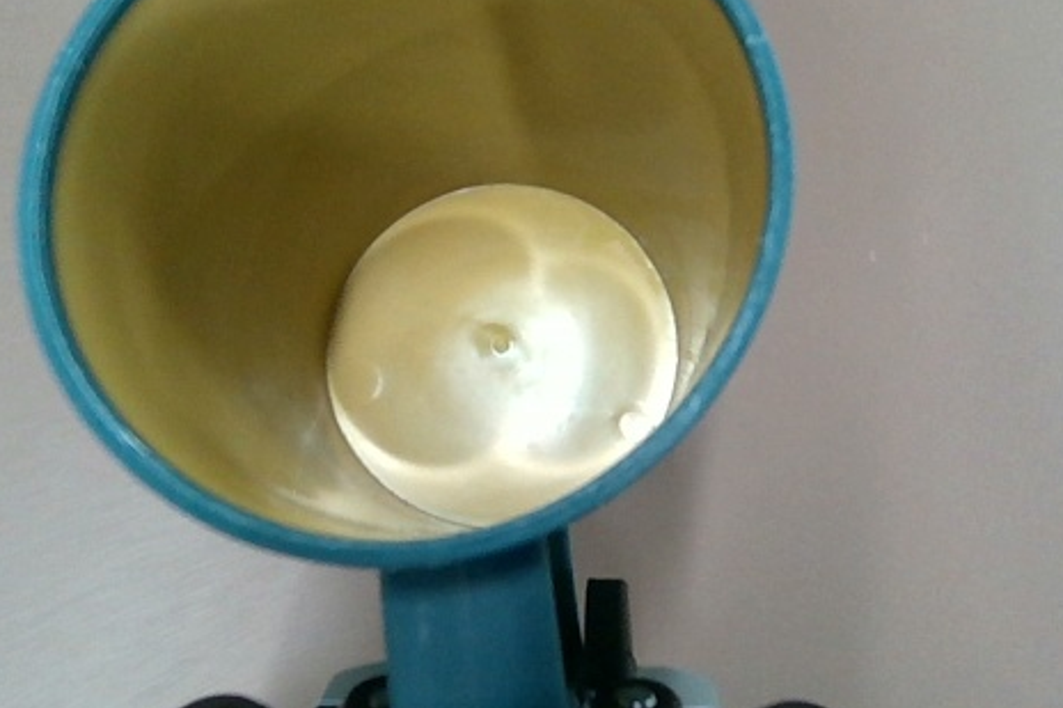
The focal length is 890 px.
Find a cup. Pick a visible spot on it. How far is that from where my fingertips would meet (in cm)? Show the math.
Where the fingertips would meet: at (533, 629), depth ≈ 16.4 cm
Cup: at (406, 170), depth ≈ 15.5 cm
Forward = object depth - fingertip depth = 15.5 - 16.4 = -0.9 cm
Right of the fingertips ≈ -2.2 cm
Down from the fingertips ≈ -8.4 cm
Distance = √(forward² + right² + down²) = √((-0.9)² + (-2.2)² + (-8.4)²) = 8.7 cm
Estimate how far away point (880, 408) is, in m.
0.243
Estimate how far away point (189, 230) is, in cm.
11.4
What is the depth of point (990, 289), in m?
0.269
